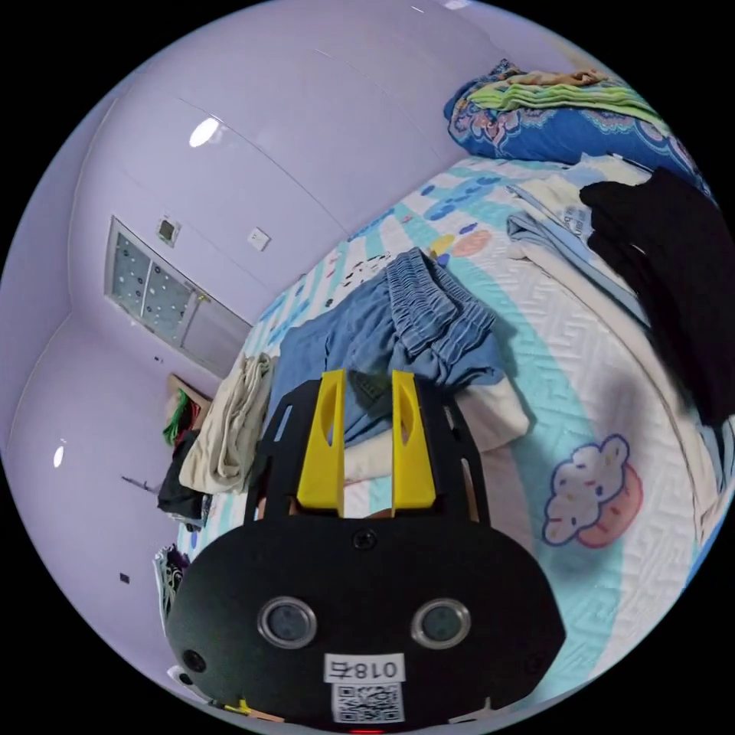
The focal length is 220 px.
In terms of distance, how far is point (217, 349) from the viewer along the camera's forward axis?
58.23 inches

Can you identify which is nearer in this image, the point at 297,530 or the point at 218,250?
the point at 297,530

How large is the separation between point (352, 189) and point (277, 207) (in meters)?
0.352

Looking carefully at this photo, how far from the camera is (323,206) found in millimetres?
779

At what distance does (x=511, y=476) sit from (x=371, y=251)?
613 millimetres

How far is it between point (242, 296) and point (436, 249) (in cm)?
121.6

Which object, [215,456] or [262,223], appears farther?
[262,223]

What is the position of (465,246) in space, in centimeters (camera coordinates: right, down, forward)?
(14.8, -19.8, 28.2)

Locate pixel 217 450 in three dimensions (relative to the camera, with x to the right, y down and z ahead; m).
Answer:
(-0.275, 0.135, 0.320)

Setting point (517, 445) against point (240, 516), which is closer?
point (517, 445)

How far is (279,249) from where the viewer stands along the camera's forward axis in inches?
36.51

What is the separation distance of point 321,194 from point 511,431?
107.0 centimetres

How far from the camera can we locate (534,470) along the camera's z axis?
0.365ft

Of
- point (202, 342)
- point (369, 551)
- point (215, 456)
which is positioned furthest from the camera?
point (202, 342)

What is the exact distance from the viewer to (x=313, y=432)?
81 mm

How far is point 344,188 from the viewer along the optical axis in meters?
0.721

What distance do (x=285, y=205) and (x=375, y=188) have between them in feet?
1.347

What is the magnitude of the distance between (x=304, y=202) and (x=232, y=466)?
1030 millimetres

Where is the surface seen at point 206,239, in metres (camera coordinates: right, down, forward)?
(-0.878, -0.726, 0.819)

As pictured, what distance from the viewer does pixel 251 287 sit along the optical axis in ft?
3.546

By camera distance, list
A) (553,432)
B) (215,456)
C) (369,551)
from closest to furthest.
(369,551), (553,432), (215,456)

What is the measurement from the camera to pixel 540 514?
0.094 m

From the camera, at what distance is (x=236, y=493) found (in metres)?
0.339
